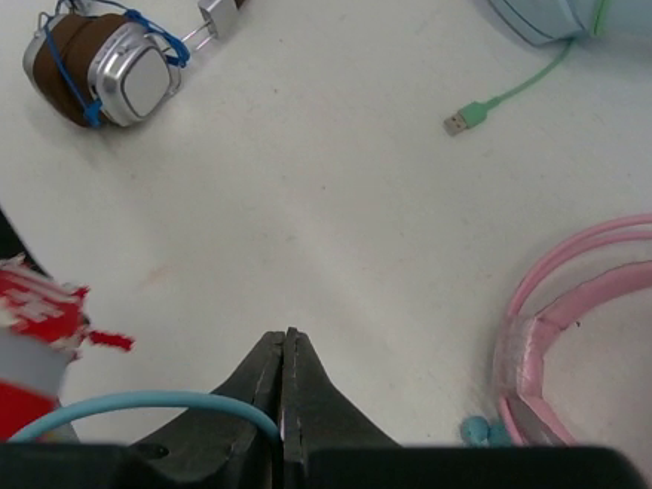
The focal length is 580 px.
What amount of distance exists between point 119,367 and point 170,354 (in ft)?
0.13

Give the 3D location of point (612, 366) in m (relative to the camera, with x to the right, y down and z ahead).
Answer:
(0.175, 0.074, 0.354)

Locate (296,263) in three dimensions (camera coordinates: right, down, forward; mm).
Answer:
(-21, 14, 412)

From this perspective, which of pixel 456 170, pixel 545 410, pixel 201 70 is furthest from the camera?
pixel 201 70

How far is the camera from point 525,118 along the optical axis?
42.1cm

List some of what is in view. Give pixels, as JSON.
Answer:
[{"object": "green cable", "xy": [510, 92]}]

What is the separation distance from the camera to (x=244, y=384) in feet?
0.34

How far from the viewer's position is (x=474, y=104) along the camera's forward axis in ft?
1.39

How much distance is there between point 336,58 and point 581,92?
0.598ft

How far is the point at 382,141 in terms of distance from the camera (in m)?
0.43

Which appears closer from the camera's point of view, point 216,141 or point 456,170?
point 456,170

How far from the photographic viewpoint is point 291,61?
18.58 inches

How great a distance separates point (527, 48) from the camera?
0.44 m

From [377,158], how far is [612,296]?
0.598 feet

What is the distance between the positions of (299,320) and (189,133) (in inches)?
7.12

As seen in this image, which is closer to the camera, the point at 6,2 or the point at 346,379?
the point at 346,379

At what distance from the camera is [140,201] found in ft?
1.48

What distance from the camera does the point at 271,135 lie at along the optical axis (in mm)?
452
